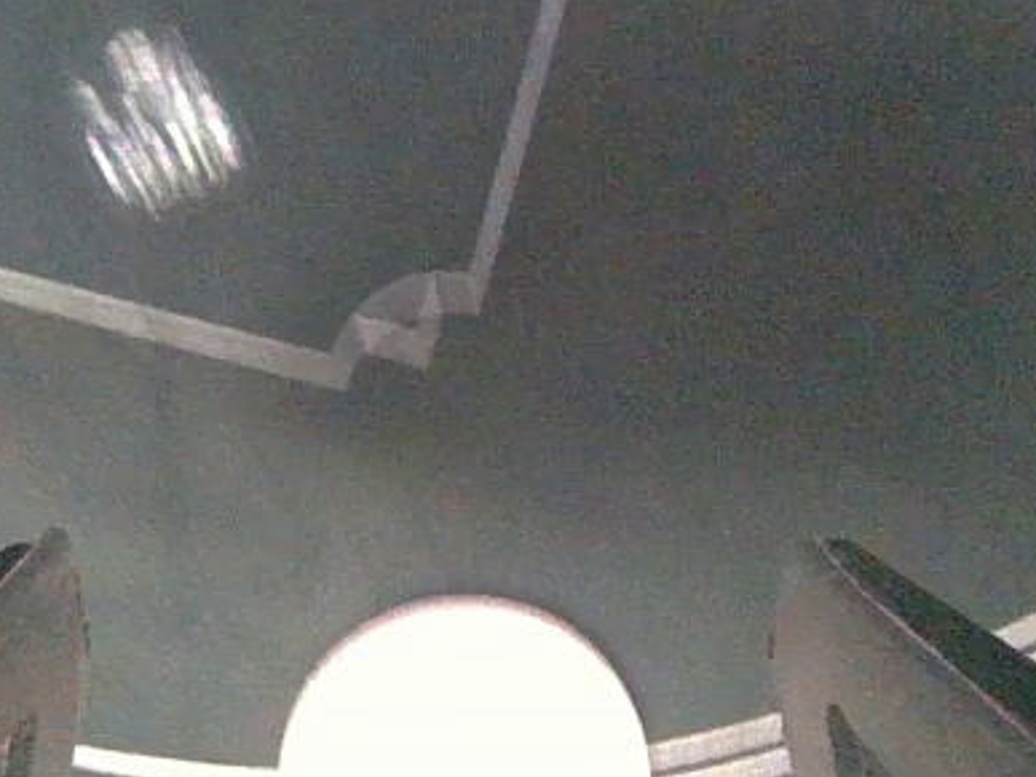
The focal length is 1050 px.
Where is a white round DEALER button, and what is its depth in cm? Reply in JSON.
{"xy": [461, 738], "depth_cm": 13.6}
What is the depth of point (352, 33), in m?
0.13
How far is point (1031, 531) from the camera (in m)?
0.14
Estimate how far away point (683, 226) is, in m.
0.13
